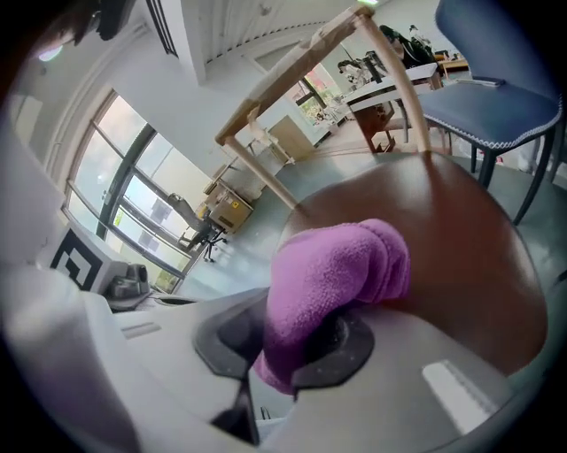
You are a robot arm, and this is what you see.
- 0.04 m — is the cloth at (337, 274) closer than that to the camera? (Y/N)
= N
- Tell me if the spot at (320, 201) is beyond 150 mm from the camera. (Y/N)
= Y
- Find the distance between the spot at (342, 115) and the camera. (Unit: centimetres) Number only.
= 261.4
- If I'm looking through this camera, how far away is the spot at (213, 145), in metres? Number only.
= 2.039
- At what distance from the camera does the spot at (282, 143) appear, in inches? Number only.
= 94.9
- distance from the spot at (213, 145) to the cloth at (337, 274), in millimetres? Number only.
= 2823
